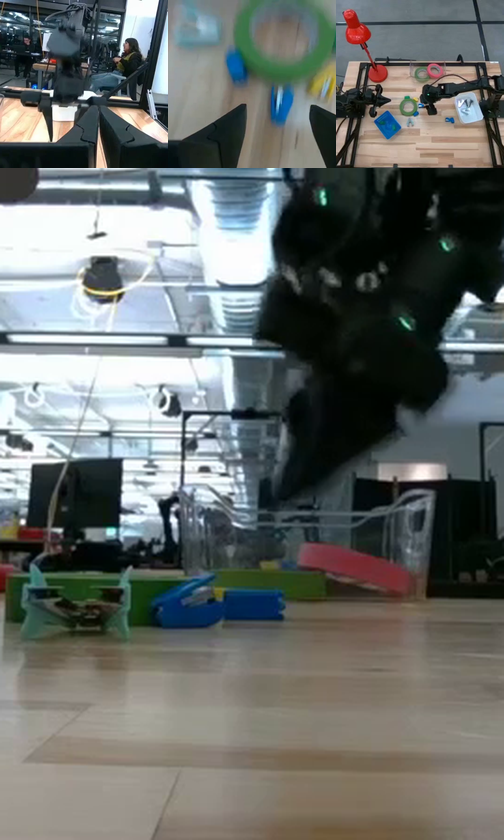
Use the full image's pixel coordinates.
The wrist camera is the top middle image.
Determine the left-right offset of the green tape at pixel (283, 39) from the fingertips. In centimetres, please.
right by 1.4 centimeters
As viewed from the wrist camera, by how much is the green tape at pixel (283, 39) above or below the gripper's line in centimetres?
up by 4.2 centimeters
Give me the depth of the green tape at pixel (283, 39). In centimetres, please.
approximately 20.4 centimeters
